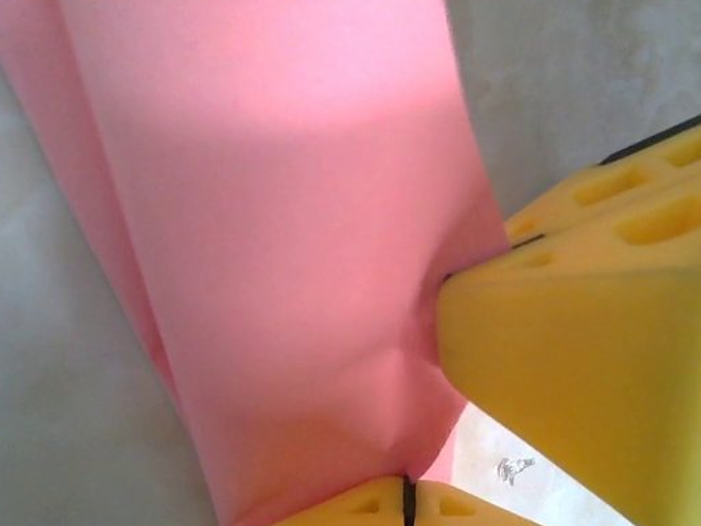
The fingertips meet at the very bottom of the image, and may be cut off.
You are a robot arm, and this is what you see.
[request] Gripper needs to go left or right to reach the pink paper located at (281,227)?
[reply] left
